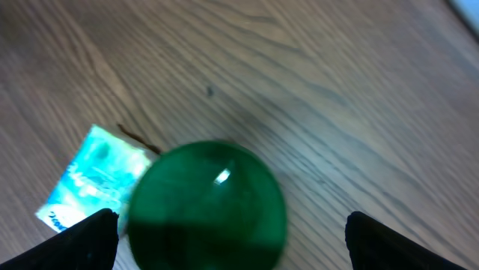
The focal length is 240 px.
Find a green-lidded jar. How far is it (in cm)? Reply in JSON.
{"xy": [206, 222], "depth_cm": 9.7}
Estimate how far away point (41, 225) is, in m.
0.183
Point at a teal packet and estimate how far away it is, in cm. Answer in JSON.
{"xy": [110, 163], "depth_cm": 15.6}
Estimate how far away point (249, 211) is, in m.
0.097
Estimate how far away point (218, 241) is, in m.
0.096
